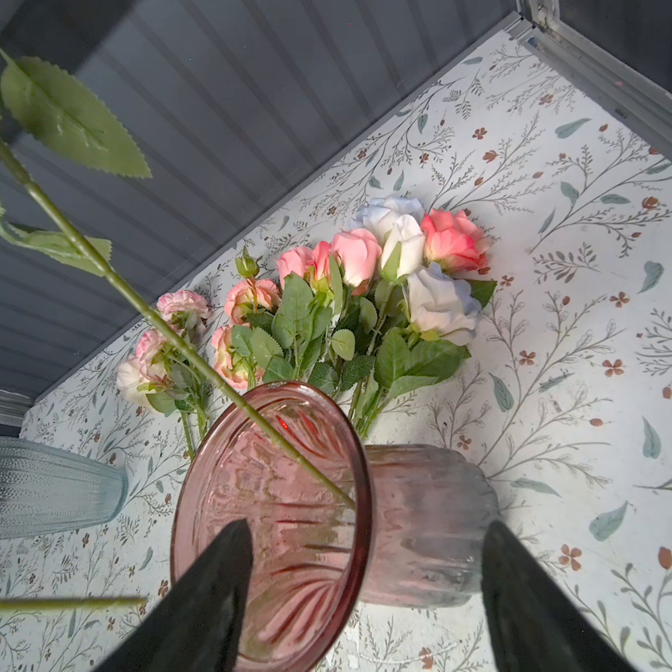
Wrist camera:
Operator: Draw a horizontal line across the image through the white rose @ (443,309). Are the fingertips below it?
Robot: Yes.
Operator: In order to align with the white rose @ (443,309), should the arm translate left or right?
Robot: Hmm, right.
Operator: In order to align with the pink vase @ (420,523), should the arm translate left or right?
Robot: Hmm, right.
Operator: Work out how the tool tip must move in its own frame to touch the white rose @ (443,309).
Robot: The gripper should go 2.8 inches to the right, 1.8 inches down and 9.3 inches forward.
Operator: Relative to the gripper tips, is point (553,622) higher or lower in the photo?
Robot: Point (553,622) is lower in the photo.
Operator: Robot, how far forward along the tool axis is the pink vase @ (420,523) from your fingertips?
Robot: That'd be 2.8 inches.
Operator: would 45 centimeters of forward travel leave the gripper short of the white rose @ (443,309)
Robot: No
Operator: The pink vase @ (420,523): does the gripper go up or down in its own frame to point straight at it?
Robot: In the gripper frame, the vertical direction toward the pink vase @ (420,523) is down.
